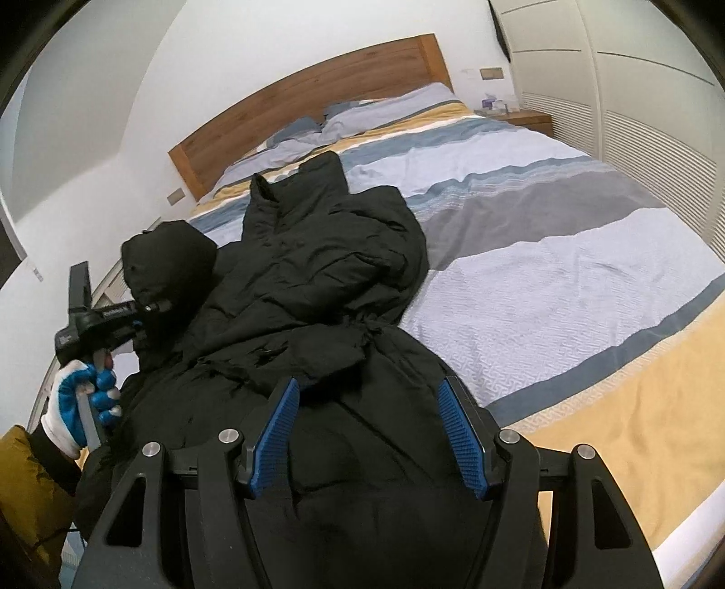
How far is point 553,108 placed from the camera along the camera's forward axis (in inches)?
38.98

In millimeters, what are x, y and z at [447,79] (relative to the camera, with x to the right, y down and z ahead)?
(454, -1341, 1177)

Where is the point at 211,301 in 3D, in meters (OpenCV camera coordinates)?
(-0.218, -0.010, 0.343)

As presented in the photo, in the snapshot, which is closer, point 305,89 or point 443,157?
point 443,157

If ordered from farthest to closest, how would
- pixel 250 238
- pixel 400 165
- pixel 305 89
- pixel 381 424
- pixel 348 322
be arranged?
1. pixel 305 89
2. pixel 400 165
3. pixel 250 238
4. pixel 348 322
5. pixel 381 424

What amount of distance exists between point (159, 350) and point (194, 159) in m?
1.744

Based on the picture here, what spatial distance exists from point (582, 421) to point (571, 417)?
0.039ft

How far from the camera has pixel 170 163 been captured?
4.628 feet

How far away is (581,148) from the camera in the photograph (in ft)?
3.138

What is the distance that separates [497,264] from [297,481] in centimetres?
29.7

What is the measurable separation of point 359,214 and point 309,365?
233mm

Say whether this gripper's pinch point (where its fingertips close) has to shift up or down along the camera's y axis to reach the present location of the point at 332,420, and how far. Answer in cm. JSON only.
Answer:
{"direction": "down", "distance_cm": 4.6}

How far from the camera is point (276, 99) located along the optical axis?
1.237m

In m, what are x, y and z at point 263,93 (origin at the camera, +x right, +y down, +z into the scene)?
(-0.625, -1.269, 1.200)

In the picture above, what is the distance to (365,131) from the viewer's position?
113.1 cm

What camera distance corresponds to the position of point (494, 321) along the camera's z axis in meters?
0.250

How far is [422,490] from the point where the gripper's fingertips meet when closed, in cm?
8.4

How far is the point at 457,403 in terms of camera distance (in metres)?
0.093

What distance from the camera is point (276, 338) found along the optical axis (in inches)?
10.39

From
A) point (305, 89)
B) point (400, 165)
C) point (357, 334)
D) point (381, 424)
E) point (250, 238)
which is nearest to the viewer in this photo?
point (381, 424)

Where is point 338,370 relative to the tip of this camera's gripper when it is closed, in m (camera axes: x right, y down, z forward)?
(-0.023, 0.007, 0.063)

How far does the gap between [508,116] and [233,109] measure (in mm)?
1603

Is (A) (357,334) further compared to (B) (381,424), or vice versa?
(A) (357,334)

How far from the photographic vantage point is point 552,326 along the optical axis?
22.2cm

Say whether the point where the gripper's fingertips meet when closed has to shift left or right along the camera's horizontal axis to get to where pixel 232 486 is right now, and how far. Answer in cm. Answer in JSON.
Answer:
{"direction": "left", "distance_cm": 3.6}

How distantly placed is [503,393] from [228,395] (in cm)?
23.8

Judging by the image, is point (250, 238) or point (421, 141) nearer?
point (250, 238)
